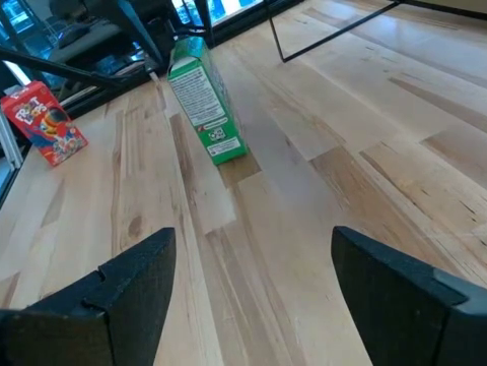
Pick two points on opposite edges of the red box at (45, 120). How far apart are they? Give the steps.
True size ≈ 7.1 cm
Opposite edges: (26, 135), (62, 108)
Apparent size = √((62 − 26)² + (135 − 108)²) = 45 px
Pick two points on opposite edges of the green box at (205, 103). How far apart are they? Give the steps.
True size ≈ 13.9 cm
Opposite edges: (177, 41), (230, 158)
Apparent size = √((230 − 177)² + (158 − 41)²) = 128 px
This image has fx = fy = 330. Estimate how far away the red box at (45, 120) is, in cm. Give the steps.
Distance from the camera = focal length × true size ÷ apparent size = 330 × 7.1 ÷ 45 = 52.1 cm
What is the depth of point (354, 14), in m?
0.548
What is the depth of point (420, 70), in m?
0.370
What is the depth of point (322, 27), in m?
0.563
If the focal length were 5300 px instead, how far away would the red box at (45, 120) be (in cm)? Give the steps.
Distance from the camera = focal length × true size ÷ apparent size = 5300 × 7.1 ÷ 45 = 836.2 cm
